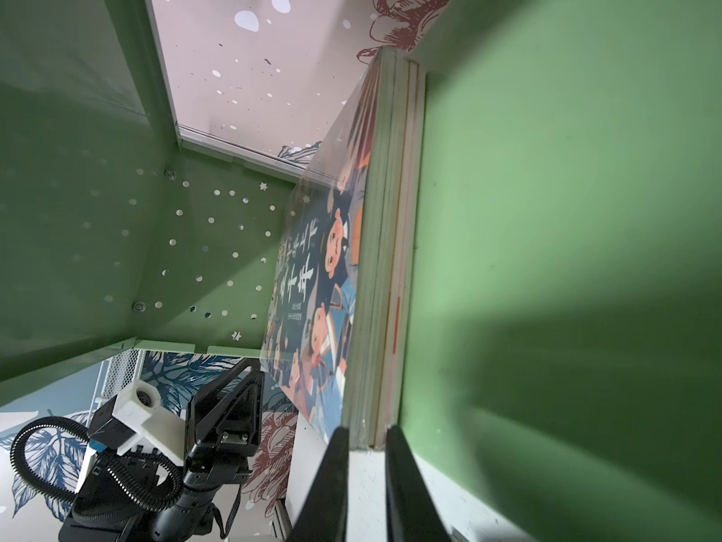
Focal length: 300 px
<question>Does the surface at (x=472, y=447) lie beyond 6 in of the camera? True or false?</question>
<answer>False</answer>
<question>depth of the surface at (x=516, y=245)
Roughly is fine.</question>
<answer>Estimated at 3 in.</answer>
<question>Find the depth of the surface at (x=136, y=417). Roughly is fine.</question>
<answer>It's about 11 in away.</answer>
